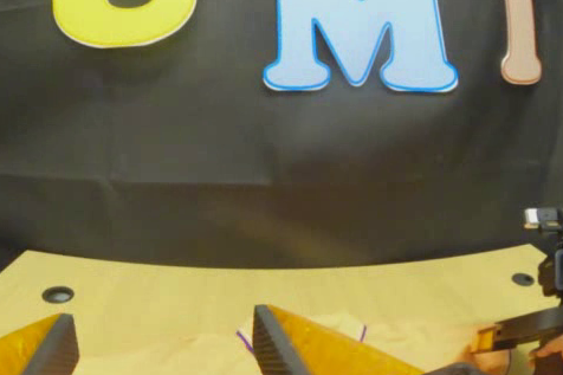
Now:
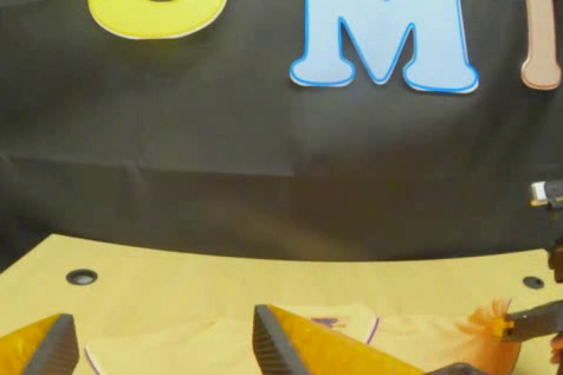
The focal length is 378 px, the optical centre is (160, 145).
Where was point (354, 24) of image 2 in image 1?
[328, 24]
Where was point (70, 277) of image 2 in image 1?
[46, 295]
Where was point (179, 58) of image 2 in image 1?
[148, 66]
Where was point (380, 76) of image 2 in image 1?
[356, 78]
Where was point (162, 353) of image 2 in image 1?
[144, 372]
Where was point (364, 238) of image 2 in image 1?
[346, 243]
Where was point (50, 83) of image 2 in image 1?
[16, 95]
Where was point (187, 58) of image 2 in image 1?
[157, 65]
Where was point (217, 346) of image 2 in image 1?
[199, 362]
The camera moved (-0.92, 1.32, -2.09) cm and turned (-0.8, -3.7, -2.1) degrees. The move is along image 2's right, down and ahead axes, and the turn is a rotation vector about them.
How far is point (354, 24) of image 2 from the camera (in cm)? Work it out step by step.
In image 1: (328, 24)
Lens distortion: too large to triangulate
Depth by eye ≈ 58.2 cm
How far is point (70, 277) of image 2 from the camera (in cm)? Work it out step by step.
In image 1: (46, 295)
Lens distortion: too large to triangulate
Depth by eye ≈ 62.8 cm
